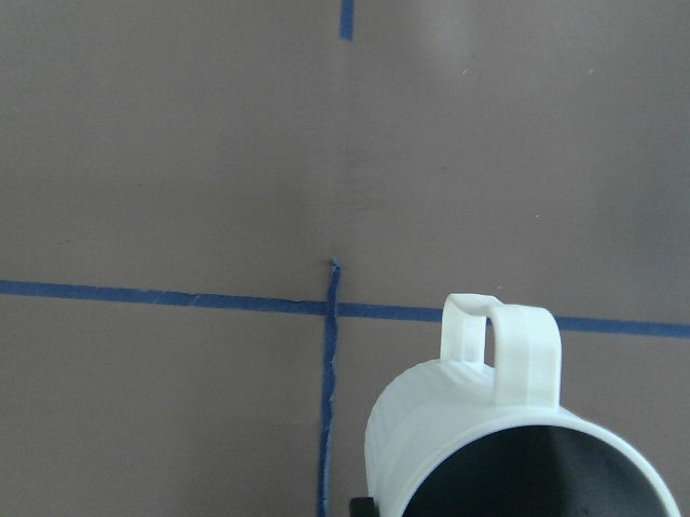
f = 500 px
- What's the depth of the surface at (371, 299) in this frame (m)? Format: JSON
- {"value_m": 0.361}
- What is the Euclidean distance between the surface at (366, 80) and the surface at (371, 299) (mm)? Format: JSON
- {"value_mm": 165}
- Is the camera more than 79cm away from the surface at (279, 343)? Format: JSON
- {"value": false}
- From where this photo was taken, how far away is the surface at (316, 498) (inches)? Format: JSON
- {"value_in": 13.6}
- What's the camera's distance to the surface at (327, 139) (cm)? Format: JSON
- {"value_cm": 37.3}
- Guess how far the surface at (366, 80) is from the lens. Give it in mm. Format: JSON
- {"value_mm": 378}
